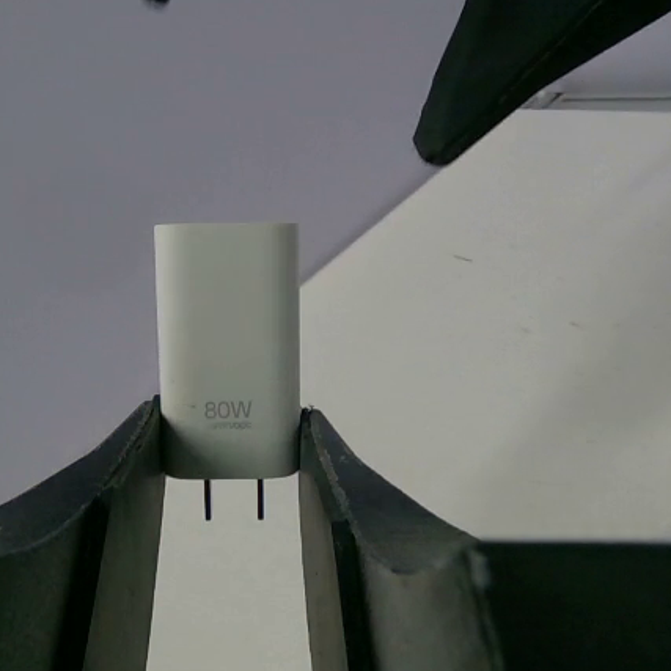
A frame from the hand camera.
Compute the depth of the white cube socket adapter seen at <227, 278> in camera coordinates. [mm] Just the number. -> 128
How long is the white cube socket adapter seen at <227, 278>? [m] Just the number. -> 0.054
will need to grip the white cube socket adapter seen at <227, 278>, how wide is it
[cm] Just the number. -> 3.0
